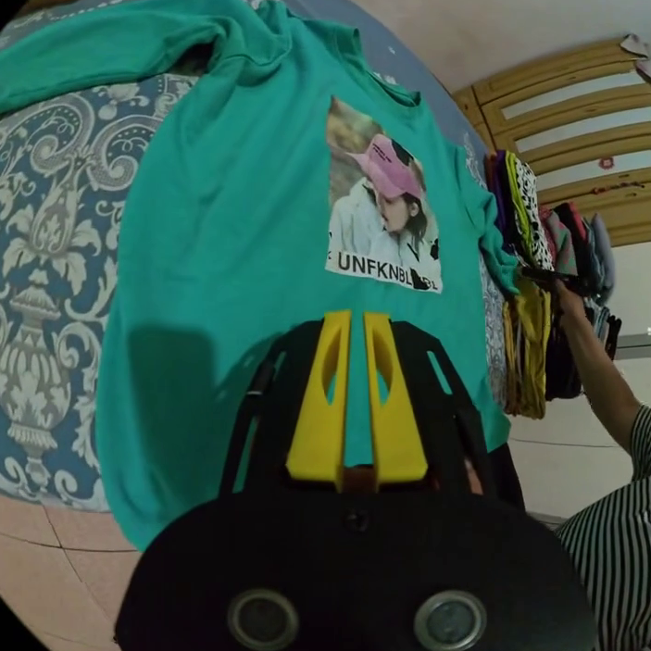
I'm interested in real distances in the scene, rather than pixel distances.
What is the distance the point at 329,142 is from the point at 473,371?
0.55 meters

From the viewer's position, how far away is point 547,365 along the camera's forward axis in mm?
987

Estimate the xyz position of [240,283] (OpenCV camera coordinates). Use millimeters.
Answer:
(-84, -40, 249)

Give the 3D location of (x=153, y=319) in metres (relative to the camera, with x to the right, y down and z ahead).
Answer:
(-0.146, -0.005, 0.196)

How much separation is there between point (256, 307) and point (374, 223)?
0.23 meters

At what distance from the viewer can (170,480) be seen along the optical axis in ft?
0.61

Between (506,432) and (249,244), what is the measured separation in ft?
2.08

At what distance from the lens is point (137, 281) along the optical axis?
18.8cm

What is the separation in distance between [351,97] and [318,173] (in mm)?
230

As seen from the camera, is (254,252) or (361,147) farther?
(361,147)

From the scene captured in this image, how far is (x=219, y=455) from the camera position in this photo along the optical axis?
0.714ft

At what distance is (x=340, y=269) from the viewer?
12.96 inches

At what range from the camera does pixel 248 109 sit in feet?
0.82

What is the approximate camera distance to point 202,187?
0.22 m

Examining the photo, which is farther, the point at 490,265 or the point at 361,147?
the point at 490,265

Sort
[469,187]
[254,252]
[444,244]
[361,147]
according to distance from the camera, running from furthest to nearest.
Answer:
[469,187] > [444,244] > [361,147] > [254,252]

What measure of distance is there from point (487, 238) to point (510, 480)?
66.4 centimetres

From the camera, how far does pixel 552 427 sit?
1353mm

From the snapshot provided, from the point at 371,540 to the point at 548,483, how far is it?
2406mm

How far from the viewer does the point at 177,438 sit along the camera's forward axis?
198 mm

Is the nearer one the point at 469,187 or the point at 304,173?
the point at 304,173

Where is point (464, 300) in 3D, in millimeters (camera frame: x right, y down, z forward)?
(311, -57, 531)

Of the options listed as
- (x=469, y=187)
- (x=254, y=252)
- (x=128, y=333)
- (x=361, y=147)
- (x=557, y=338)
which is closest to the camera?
(x=128, y=333)
